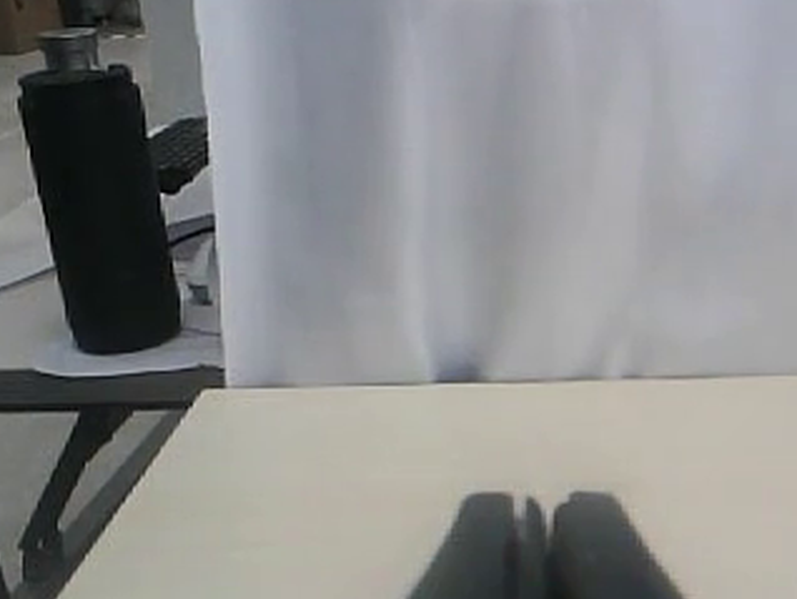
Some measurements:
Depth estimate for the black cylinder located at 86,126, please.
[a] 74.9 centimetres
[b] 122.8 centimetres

[a]

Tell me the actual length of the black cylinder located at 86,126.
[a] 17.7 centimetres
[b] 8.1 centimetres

[a]

